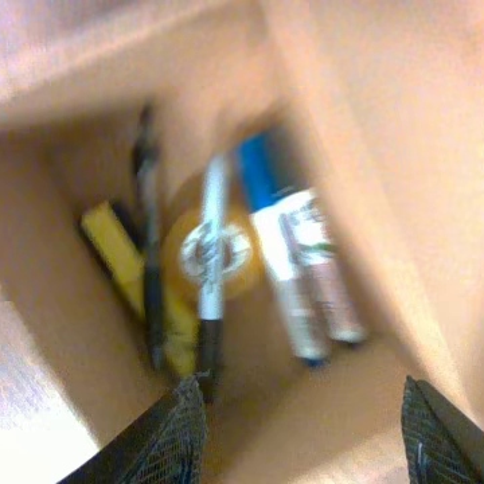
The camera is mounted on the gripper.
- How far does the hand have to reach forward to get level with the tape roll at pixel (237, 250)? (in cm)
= 14.9
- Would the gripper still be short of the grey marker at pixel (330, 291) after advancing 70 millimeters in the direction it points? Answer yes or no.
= yes
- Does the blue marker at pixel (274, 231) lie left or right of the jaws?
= left
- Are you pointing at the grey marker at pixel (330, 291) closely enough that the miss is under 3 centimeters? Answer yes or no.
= no
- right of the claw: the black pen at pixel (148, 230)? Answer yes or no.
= no
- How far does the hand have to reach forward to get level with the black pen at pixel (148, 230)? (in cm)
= 14.7
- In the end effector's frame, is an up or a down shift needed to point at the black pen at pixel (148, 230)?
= down
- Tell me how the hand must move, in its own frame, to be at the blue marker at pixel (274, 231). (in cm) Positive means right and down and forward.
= (-1.8, 2.7, 15.5)
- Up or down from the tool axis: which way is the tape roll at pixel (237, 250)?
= down
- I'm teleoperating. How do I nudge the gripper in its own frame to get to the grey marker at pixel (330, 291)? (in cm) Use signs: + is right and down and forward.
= (1.4, 6.9, 16.1)
